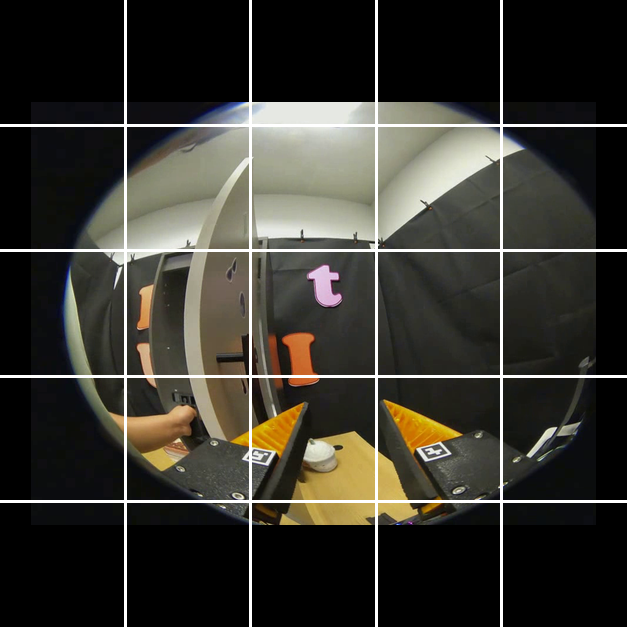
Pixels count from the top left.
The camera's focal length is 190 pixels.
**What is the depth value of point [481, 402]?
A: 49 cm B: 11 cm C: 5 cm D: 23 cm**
A: 49 cm

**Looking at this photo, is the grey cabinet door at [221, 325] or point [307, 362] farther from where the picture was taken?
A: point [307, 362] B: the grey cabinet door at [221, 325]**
A: point [307, 362]

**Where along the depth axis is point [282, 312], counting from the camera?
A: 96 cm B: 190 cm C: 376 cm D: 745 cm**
A: 96 cm

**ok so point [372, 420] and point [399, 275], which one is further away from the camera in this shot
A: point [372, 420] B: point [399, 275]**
B: point [399, 275]

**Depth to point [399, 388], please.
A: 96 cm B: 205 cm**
A: 96 cm

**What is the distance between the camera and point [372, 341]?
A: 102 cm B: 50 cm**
A: 102 cm

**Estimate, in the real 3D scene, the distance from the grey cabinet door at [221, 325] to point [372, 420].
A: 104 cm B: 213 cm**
A: 104 cm

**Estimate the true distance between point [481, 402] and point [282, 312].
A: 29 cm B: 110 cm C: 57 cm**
B: 110 cm

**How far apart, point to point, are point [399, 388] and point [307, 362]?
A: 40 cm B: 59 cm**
B: 59 cm

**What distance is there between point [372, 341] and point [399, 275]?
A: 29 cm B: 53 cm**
B: 53 cm

